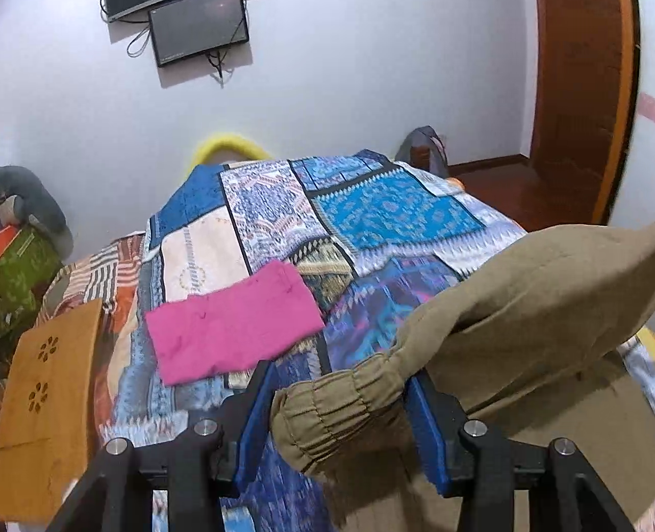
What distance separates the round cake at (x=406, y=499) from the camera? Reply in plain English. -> I'd need a view that shows the round cake, and this one doesn't.
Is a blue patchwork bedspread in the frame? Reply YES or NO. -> YES
